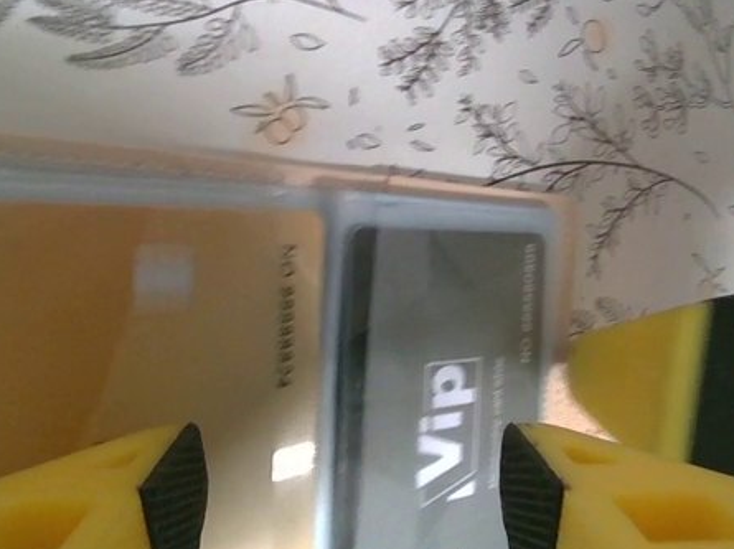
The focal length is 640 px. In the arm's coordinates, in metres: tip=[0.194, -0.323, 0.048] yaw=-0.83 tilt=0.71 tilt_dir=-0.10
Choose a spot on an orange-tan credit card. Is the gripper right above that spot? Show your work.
Orange-tan credit card: pixel (122, 319)
Spot straight below the gripper: (280, 413)
Error right in the picture ≈ -0.027 m
Error up in the picture ≈ 0.019 m
Picture right, in the arm's axes = (cos(yaw), sin(yaw)) = (cos(-0.83), sin(-0.83)) = (0.675, -0.738)
Picture up, in the arm's axes = (-sin(yaw), cos(yaw)) = (0.738, 0.675)
Move = error right * picture right + error up * picture up = -0.027 * (0.675, -0.738) + 0.019 * (0.738, 0.675) = (-0.004, 0.033) m
New position = tip + move = (0.194, -0.323) + (-0.004, 0.033) = (0.190, -0.290) m
Length of the move = sqrt((-0.004)^2 + 0.033^2) = 0.033 m
Lined up (within 0.02 m)? 0.033 >= 0.02, so no
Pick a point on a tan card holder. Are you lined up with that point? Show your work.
Tan card holder: pixel (467, 190)
Spot straight below the gripper: (280, 413)
Error right in the picture ≈ 0.052 m
Error up in the picture ≈ 0.041 m
Picture right, in the arm's axes = (cos(yaw), sin(yaw)) = (cos(-0.83), sin(-0.83)) = (0.675, -0.738)
Picture up, in the arm's axes = (-sin(yaw), cos(yaw)) = (0.738, 0.675)
Move = error right * picture right + error up * picture up = 0.052 * (0.675, -0.738) + 0.041 * (0.738, 0.675) = (0.065, -0.011) m
New position = tip + move = (0.194, -0.323) + (0.065, -0.011) = (0.259, -0.334) m
Length of the move = sqrt(0.065^2 + (-0.011)^2) = 0.066 m
Lined up (within 0.02 m)? 0.066 >= 0.02, so no
